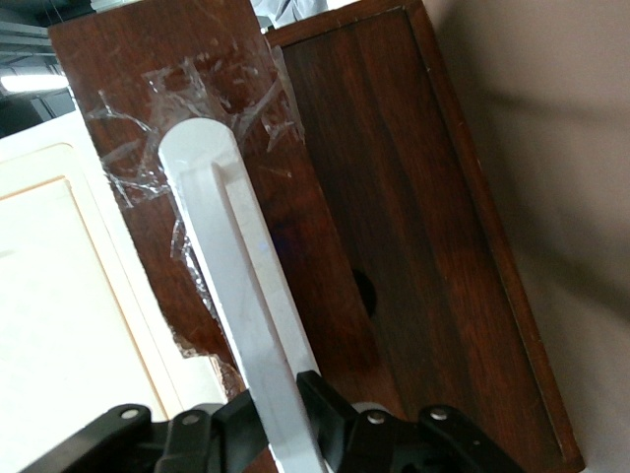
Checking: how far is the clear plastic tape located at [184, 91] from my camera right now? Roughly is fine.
about 0.15 meters
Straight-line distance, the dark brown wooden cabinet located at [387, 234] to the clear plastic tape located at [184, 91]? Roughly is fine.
about 0.15 meters
